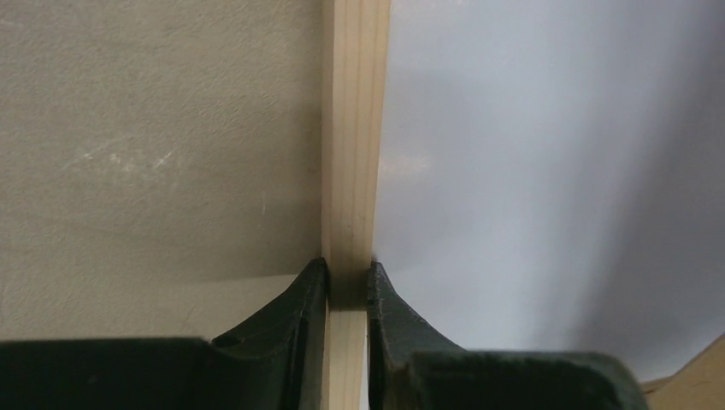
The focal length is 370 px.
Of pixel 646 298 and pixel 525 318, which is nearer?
pixel 525 318

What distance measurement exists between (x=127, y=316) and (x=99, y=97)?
0.084m

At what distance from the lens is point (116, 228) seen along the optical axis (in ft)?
0.398

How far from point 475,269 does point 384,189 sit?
6.9 centimetres

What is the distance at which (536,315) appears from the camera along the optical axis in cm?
20.8

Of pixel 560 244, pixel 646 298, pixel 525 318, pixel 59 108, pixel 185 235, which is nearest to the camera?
pixel 59 108

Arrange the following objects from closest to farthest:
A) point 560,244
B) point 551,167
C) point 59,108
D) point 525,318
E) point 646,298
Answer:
point 59,108, point 551,167, point 560,244, point 525,318, point 646,298

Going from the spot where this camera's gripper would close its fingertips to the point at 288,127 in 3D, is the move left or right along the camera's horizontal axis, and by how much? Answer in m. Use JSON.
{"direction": "left", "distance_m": 0.018}

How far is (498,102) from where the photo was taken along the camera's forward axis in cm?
13.4

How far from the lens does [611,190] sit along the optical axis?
0.567 ft

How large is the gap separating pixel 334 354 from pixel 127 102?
0.373 ft

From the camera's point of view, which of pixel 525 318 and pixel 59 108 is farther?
pixel 525 318

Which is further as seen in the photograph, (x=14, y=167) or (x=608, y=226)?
(x=608, y=226)

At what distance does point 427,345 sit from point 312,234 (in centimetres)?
11.2

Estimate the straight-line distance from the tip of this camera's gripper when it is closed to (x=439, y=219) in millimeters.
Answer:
43

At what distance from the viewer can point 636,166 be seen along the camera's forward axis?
6.66 inches

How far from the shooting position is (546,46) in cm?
12.7

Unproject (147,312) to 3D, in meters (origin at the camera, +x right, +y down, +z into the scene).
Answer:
(-0.085, 0.040, 0.141)

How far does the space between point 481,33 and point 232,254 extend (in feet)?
0.383

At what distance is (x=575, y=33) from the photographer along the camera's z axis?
0.420 feet

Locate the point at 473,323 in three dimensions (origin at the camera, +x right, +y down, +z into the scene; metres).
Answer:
(0.056, 0.062, 0.196)

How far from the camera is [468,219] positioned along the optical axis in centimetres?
15.9

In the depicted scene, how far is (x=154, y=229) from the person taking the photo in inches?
4.91

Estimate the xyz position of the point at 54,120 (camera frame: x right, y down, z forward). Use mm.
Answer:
(-88, -25, 101)

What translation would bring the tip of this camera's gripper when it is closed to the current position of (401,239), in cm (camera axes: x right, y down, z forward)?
(2.2, -1.1, 0.6)

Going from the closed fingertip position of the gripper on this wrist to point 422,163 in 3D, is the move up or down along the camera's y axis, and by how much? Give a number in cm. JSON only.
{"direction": "up", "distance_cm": 4.1}
